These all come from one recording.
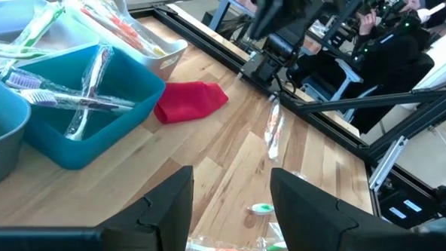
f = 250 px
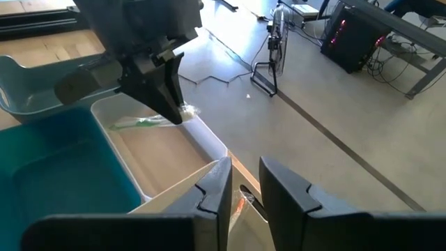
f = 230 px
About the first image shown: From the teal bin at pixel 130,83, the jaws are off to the right as seen in the photo.
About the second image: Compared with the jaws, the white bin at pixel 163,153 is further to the left in the image.
